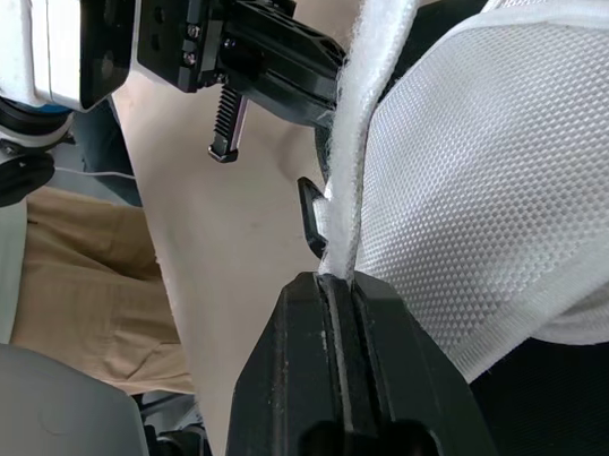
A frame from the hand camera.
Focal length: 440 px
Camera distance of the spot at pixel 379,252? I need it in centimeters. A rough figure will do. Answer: 12 centimeters
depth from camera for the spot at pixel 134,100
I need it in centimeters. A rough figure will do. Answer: 41 centimeters
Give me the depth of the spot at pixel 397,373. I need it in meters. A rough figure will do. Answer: 0.06 meters
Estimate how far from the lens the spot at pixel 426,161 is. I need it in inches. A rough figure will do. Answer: 5 inches
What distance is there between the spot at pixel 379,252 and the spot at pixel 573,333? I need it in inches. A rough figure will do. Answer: 2 inches
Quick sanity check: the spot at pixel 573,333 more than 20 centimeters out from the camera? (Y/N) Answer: N
